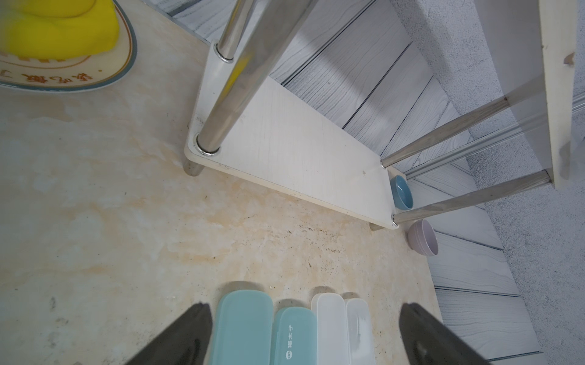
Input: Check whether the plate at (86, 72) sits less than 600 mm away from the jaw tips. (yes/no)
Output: yes
